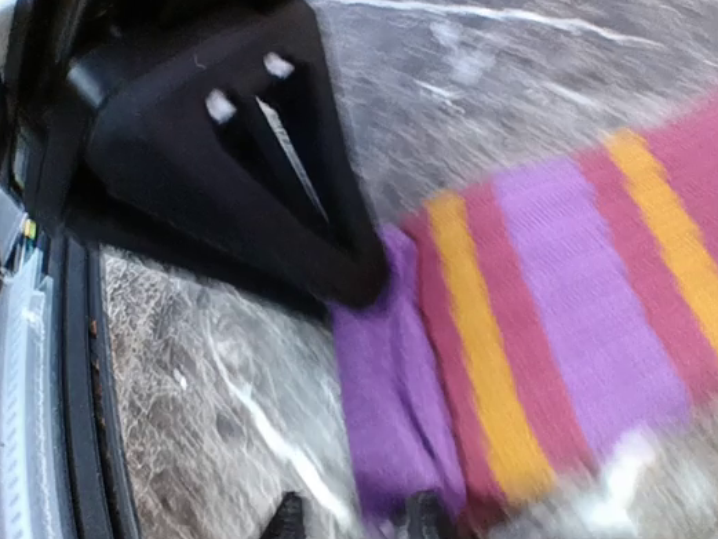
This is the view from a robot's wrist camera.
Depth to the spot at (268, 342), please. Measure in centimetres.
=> It's 14.9 centimetres away.
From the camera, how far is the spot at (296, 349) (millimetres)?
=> That's 142 millimetres.
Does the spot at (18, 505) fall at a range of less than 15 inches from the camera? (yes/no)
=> yes
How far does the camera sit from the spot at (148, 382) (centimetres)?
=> It's roughly 17.2 centimetres from the lens.
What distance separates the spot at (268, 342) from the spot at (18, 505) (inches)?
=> roughly 7.3 inches
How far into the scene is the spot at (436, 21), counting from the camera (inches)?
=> Somewhere near 7.3 inches.
